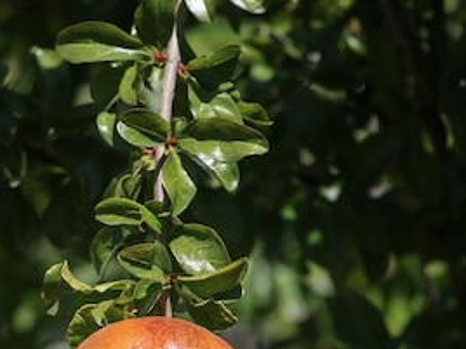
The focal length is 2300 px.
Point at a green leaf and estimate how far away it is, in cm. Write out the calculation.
Position in the image: (99, 44)
Edge pixels: (56, 40), (150, 52)
Size in the image = sqrt((150 - 56)^2 + (52 - 40)^2) = 95 px
True size ≈ 4.1 cm
Depth = focal length * true size / size in the image = 2300 * 4.1 / 95 = 99.3 cm
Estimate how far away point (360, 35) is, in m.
1.21
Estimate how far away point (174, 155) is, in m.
0.96
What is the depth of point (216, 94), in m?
0.99
